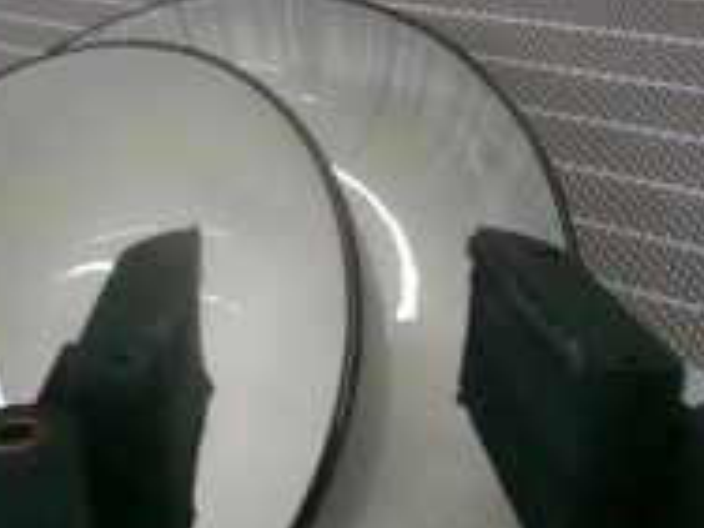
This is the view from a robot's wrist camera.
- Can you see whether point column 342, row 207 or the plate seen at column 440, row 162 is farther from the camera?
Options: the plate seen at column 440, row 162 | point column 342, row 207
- the plate seen at column 440, row 162
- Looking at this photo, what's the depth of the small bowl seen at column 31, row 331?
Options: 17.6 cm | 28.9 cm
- 17.6 cm
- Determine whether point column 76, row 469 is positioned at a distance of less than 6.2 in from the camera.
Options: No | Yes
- Yes
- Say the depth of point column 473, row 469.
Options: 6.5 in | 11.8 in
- 6.5 in
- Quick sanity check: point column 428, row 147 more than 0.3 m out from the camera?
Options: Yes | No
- No
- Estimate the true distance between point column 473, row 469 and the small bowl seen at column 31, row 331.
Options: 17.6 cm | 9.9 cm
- 9.9 cm
